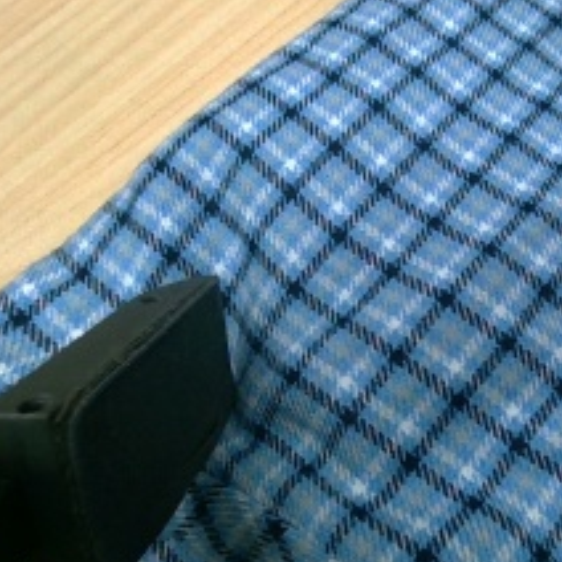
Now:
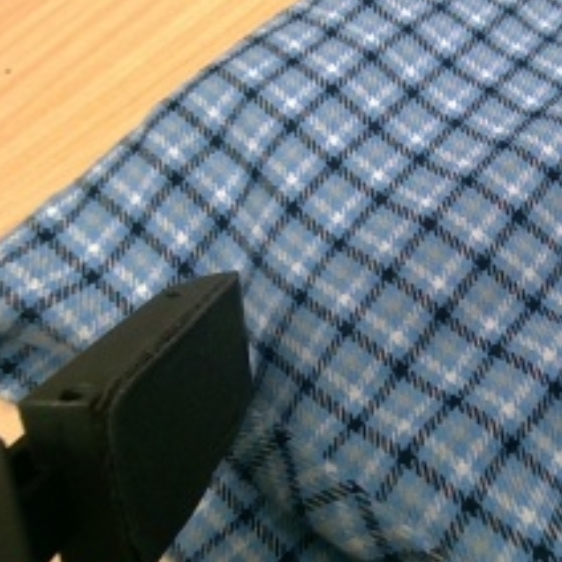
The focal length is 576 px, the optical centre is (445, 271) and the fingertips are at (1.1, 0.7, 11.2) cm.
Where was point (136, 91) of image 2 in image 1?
[120, 134]
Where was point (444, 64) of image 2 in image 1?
[458, 110]
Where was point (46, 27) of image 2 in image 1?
[23, 63]
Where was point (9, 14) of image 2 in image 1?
out of view
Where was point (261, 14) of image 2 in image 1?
[258, 46]
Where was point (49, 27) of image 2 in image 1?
[26, 63]
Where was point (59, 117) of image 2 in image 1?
[36, 164]
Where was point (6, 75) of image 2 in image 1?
out of view
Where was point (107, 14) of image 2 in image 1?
[90, 48]
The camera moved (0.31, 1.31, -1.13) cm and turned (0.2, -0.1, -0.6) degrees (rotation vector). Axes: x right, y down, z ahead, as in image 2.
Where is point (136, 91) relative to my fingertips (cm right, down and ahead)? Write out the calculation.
Same point in image 1: (120, 134)
Lens distortion: small
With the camera's turn undone = (120, 134) rotated by (-0.2, 0.1, 0.6) degrees = (123, 133)
Shift in y = 133 - 91 = 42 px
Pixels from centre = 133 - 271 = -138 px
Depth = (focal length × move down - pixels from centre × move ahead) / shift = (576 × 1.31 - (-138) × (-1.13)) / 42 = (754.56 - 155.94) / 42 = 598.62 / 42 = 14.3 cm
Right of the camera = (x - centre x) × depth / focal length = (136 - 445) × 14.3 / 576 = -7.7 cm
Down from the camera = (y - centre y) × depth / focal length = (91 - 271) × 14.3 / 576 = -4.5 cm
Offset = (right, down, depth) - fingertips = (-7.7, -4.5, 14.3) - (1.1, 0.7, 11.2) = (-8.8, -5.2, 3.1) cm
Is that point where the fingertips would close? no
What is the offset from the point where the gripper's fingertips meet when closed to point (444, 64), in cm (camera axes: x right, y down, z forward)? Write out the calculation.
Same point in image 1: (458, 110)
Lens distortion: small
With the camera's turn undone = (458, 110) rotated by (-0.2, 0.1, 0.6) degrees = (461, 112)
Shift in y = 112 - 64 = 48 px
Pixels from centre = 112 - 271 = -159 px
Depth = (focal length × move down - pixels from centre × move ahead) / shift = (576 × 1.31 - (-159) × (-1.13)) / 48 = (754.56 - 179.67) / 48 = 574.89 / 48 = 12.0 cm
Right of the camera = (x - centre x) × depth / focal length = (444 - 445) × 12.0 / 576 = 0.0 cm
Down from the camera = (y - centre y) × depth / focal length = (64 - 271) × 12.0 / 576 = -4.3 cm
Offset = (right, down, depth) - fingertips = (0.0, -4.3, 12.0) - (1.1, 0.7, 11.2) = (-1.1, -5.0, 0.8) cm
Is that point where the fingertips would close? no
